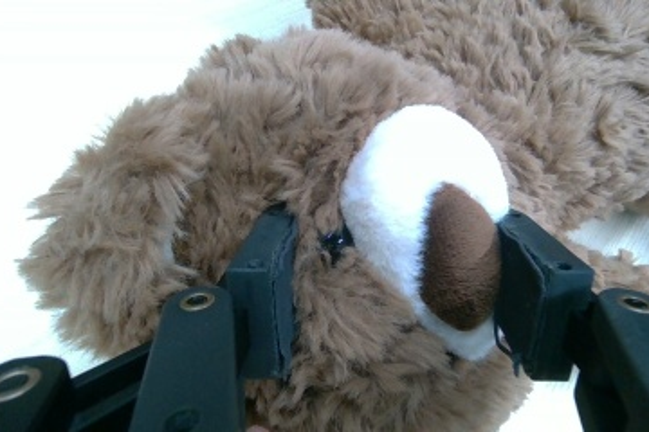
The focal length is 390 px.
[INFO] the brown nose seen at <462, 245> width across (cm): 1.9
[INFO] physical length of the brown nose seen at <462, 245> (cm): 3.3
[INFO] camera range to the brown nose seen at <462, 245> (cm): 9.4
